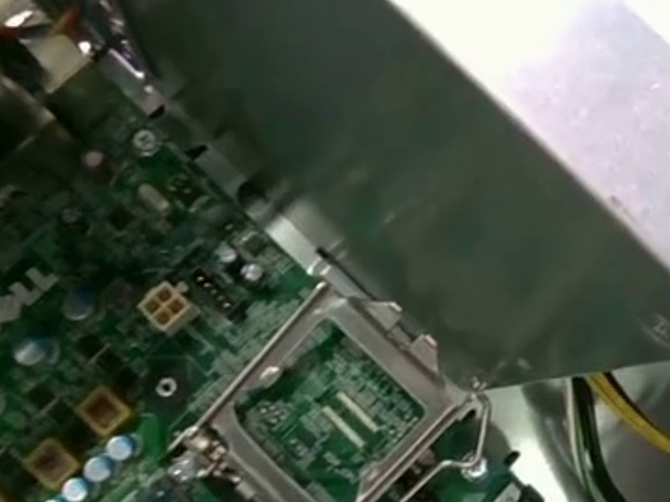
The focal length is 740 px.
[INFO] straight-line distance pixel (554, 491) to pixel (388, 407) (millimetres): 57
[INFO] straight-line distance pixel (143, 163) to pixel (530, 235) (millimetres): 153
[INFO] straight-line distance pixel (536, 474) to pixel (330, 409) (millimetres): 65
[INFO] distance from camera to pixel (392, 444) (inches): 8.1
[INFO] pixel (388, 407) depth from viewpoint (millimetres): 208
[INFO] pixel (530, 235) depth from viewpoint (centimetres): 9.5
